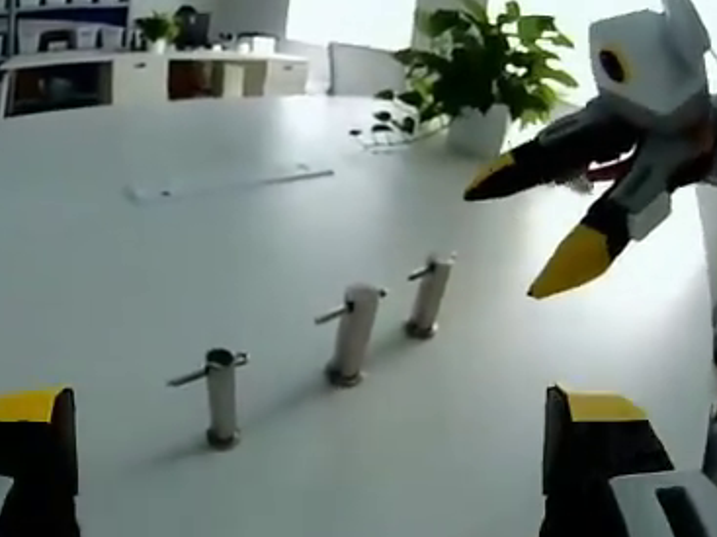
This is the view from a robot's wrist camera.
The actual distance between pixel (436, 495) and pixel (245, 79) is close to 361 centimeters.
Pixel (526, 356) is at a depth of 31 centimeters.
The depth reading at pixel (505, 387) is 28 centimeters.
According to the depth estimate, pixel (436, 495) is 20 centimeters from the camera.
